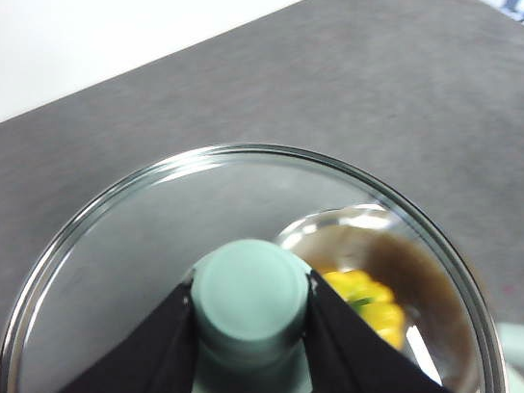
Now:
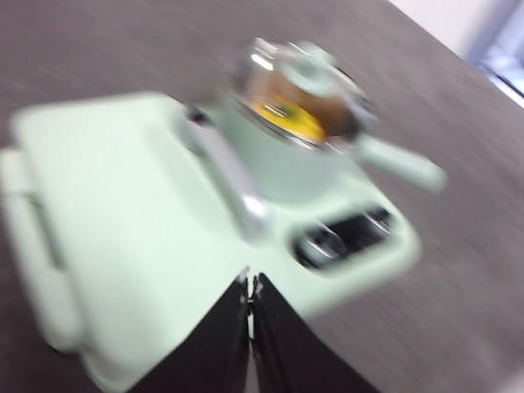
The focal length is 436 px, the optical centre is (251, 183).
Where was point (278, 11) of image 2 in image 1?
[287, 40]
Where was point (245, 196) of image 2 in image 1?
out of view
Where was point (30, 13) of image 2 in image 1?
out of view
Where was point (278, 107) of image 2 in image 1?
hidden
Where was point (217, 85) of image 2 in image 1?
hidden
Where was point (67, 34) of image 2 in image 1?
[39, 181]
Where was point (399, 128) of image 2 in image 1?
[482, 184]
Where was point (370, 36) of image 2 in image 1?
[408, 37]
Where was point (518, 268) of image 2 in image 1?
out of view
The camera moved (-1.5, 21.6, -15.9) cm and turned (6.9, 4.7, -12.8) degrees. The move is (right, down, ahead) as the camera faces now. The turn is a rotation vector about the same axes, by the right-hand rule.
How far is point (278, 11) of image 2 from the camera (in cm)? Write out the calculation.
Same point in image 1: (287, 40)
Lens distortion: small
With the camera's turn undone = (287, 40) rotated by (-6.9, -4.7, 12.8) degrees = (275, 104)
Shift in y = 104 − 11 = 93 px
Pixels from centre = 104 − 183 = -79 px
Depth = (focal length × move down − pixels from centre × move ahead) ÷ shift = (436 × 21.6 − (-79) × (-15.9)) ÷ 93 = (9417.6 − 1256.1) ÷ 93 = 8161.5 ÷ 93 = 87.8 cm
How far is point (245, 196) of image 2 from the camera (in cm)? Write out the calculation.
Same point in image 1: out of view, so can't triangulate
Depth ≈ 35.7 cm
